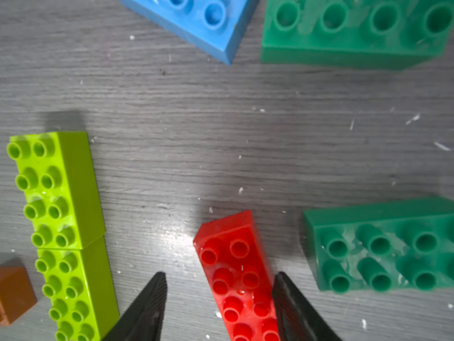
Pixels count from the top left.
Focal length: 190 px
Operator: How should the TCP move, along its own three axes, to reach the red lego brick at pixel (234, 271)? (Unit: centimeters)
Robot: 0.5cm to the right; 0.7cm up; 0.0cm back.
